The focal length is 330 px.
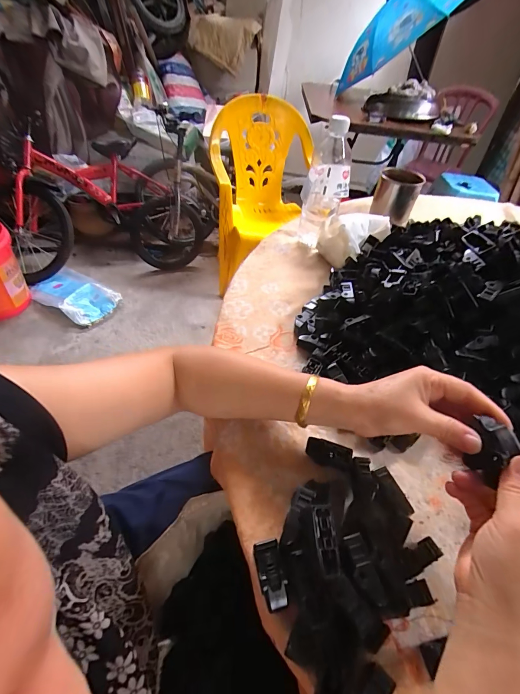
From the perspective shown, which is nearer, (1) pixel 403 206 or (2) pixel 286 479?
(2) pixel 286 479

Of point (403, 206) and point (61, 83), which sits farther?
point (61, 83)

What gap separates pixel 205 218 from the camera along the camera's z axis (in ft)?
6.325

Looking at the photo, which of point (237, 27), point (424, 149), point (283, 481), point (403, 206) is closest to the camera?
point (283, 481)

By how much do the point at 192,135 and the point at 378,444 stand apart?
1.924 metres

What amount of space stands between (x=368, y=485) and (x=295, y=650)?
5.68 inches

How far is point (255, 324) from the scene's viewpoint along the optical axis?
0.485 meters

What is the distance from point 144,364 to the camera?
1.115 feet

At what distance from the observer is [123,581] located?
0.302 metres

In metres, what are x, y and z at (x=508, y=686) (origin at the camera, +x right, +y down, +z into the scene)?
(0.144, 0.197, 0.190)

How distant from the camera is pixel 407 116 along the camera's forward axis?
5.308ft

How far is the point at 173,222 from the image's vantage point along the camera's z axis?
5.054 ft

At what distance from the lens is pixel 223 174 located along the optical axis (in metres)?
1.430

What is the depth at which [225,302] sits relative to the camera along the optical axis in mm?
512

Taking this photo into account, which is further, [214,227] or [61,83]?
[214,227]

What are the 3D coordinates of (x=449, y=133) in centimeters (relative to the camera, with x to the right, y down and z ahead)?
(92.2, -103.8, 159.5)

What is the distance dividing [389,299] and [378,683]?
14.49 inches

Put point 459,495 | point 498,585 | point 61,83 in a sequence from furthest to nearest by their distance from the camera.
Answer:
1. point 61,83
2. point 459,495
3. point 498,585

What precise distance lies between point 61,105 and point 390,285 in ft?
5.261

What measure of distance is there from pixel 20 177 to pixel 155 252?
2.071ft

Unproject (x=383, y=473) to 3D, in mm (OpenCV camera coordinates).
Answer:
(125, 129, 332)

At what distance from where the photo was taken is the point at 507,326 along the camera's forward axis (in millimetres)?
394

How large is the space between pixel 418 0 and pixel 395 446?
206.1 cm
